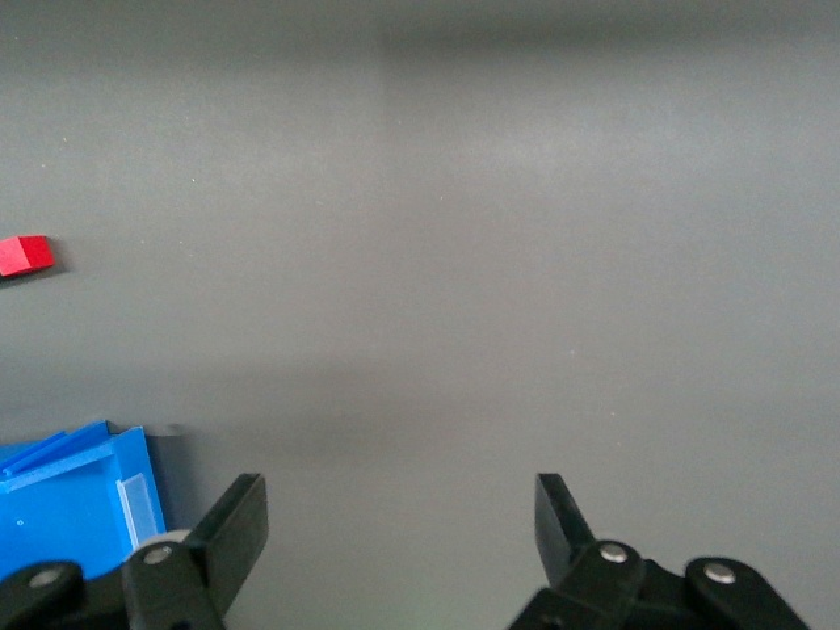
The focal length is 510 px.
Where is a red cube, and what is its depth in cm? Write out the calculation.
Position in the image: (24, 256)
Endpoints: (20, 237), (29, 272)
Size in the image = √((29 − 20)² + (272 − 237)²) = 36 px
Real size ≈ 3.9 cm
Distance from the camera = focal length × real size / size in the image = 510 × 3.9 / 36 = 55.2 cm
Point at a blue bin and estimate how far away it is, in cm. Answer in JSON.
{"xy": [66, 505], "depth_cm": 63.2}
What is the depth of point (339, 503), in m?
0.616
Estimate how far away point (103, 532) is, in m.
0.636
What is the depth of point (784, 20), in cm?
49.0
